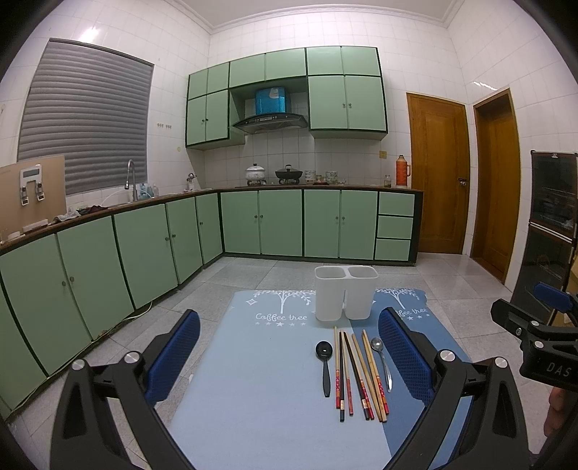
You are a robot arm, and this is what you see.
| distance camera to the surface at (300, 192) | 2.14 m |
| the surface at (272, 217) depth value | 2.28 m |
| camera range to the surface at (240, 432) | 0.24 m |
